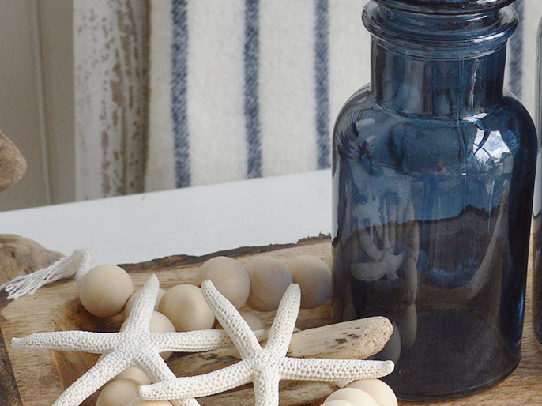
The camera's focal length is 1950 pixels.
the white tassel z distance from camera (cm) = 81.3
